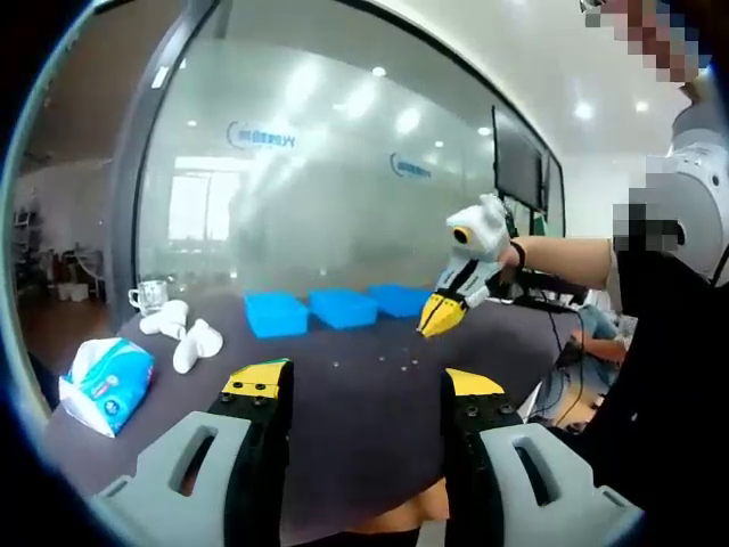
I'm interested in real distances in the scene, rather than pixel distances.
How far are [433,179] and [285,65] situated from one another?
32.98 inches

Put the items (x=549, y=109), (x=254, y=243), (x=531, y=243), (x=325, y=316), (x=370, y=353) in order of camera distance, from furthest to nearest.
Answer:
(x=549, y=109), (x=254, y=243), (x=325, y=316), (x=370, y=353), (x=531, y=243)

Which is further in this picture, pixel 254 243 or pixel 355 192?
pixel 355 192

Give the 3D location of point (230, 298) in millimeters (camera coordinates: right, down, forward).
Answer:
(-443, 102, 668)

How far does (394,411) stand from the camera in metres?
0.242

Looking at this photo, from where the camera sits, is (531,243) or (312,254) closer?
(531,243)

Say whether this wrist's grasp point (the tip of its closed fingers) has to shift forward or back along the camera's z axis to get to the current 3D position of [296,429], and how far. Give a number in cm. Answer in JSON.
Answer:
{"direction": "forward", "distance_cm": 7.5}

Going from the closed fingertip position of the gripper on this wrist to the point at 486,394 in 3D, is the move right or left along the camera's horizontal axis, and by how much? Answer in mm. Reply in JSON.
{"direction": "right", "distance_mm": 49}

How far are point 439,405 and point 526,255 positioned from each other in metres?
0.249

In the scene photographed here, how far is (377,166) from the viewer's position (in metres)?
0.907

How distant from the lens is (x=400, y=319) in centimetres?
59.6

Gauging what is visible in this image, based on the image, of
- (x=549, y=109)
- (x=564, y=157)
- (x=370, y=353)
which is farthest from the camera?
(x=564, y=157)

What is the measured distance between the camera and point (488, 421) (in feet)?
0.209

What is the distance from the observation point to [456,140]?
1.159 metres

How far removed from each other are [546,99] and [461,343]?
8.233ft

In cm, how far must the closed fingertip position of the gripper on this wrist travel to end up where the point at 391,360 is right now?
27.5

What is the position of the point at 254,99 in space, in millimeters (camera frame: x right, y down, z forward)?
(-396, -564, 609)

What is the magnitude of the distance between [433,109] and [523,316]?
1.068m

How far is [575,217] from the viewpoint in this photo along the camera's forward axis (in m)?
2.696

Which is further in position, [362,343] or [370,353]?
[362,343]

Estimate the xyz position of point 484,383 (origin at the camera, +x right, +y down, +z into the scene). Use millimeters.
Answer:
(49, 50, 87)

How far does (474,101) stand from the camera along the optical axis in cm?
125.0

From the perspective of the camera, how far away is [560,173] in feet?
8.942

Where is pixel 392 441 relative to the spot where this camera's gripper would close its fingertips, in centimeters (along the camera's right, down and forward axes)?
(2.4, 12.3, 6.8)

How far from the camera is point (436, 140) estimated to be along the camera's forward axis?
3.532ft

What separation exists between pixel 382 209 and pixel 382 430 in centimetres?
83.2

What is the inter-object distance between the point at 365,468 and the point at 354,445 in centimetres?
3.3
